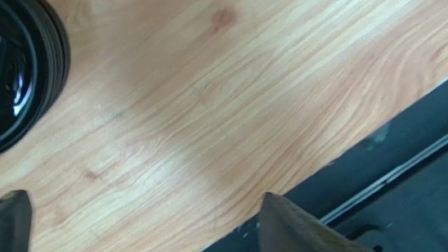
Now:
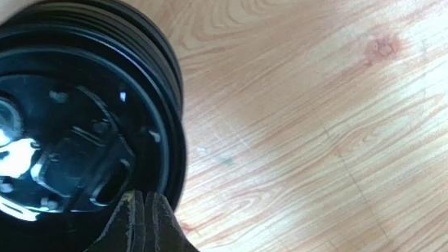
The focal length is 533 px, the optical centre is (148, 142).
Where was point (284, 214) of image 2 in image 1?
[168, 157]
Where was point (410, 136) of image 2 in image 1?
[255, 84]
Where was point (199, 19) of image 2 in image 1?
[87, 2]
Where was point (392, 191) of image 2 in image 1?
[248, 131]
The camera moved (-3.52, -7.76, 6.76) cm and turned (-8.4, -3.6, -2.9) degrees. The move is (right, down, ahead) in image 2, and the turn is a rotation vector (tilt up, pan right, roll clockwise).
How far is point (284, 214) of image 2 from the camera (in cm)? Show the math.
Same point in image 1: (168, 157)
Lens distortion: small
With the camera's turn undone = (168, 157) rotated by (8.4, 3.6, 2.9) degrees = (203, 80)
Disparity in y = 80 - 214 = -134 px
Pixels from centre = 80 - 142 = -62 px
Depth = (focal length * move down - pixels from centre * move ahead) / disparity = (533 * (-7.76) - (-62) * 6.76) / (-134) = (-4136.08 - (-419.12)) / (-134) = -3716.96 / (-134) = 27.7 cm
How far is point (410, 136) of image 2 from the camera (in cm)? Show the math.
Same point in image 1: (255, 84)
Lens distortion: small
With the camera's turn undone = (255, 84) rotated by (8.4, 3.6, 2.9) degrees = (299, 8)
Disparity in y = 8 - 136 = -128 px
Pixels from centre = 8 - 142 = -134 px
Depth = (focal length * move down - pixels from centre * move ahead) / disparity = (533 * (-7.76) - (-134) * 6.76) / (-128) = (-4136.08 - (-905.84)) / (-128) = -3230.24 / (-128) = 25.2 cm
